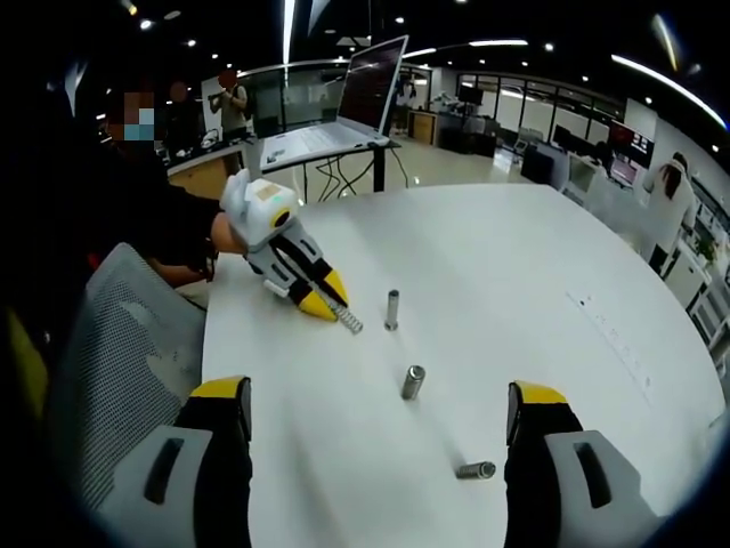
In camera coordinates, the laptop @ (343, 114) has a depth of 23.1 inches.
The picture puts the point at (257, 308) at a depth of 12.1 inches.
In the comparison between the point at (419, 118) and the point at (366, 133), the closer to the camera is the point at (366, 133).
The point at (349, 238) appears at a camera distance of 17.0 inches.
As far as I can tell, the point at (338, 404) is 8.6 inches from the camera.
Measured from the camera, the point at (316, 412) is 8.2 inches away.
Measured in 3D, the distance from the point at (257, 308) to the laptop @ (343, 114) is 23.5 inches.
